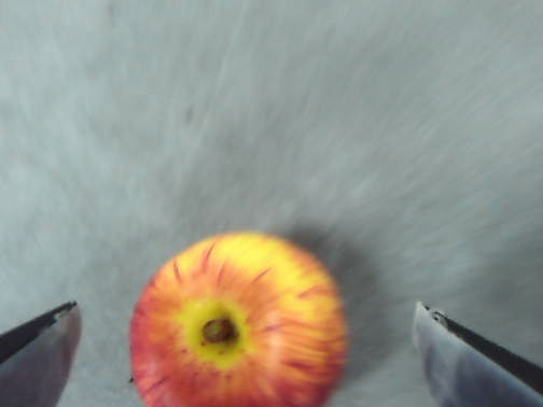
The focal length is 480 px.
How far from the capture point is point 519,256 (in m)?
0.19

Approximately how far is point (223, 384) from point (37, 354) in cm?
5.6

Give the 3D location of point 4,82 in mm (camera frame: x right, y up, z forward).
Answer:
(-140, 64, 255)

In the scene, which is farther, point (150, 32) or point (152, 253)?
point (150, 32)

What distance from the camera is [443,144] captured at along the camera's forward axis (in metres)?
0.21

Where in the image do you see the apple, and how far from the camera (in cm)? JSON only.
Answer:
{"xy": [237, 338], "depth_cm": 14.2}

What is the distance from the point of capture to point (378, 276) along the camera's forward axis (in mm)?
201

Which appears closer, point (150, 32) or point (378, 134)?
point (378, 134)

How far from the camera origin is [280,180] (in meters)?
0.22

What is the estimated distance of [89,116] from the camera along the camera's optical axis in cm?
24.1

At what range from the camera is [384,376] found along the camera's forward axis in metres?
0.19

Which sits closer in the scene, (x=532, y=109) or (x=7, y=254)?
(x=532, y=109)

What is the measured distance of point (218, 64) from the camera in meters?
0.24

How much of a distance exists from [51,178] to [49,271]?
4.6 cm

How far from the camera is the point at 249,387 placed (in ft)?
0.45

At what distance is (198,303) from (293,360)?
33mm

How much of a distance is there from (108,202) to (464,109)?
6.50 inches

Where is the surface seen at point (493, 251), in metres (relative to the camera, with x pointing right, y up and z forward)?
(0.088, -0.019, 0.196)
